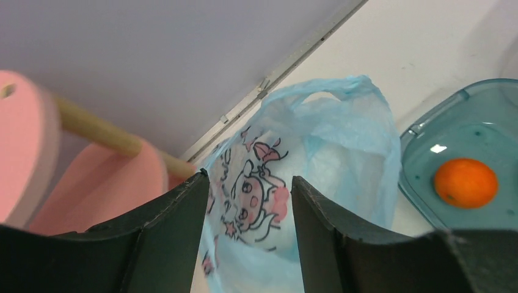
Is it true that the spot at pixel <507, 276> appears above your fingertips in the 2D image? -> no
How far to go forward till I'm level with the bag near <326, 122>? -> 19.4 centimetres
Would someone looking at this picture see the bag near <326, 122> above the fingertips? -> yes
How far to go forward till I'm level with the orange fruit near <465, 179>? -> 12.5 centimetres
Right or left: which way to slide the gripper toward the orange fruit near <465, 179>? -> right
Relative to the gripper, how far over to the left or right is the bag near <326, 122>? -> 10.3 centimetres right
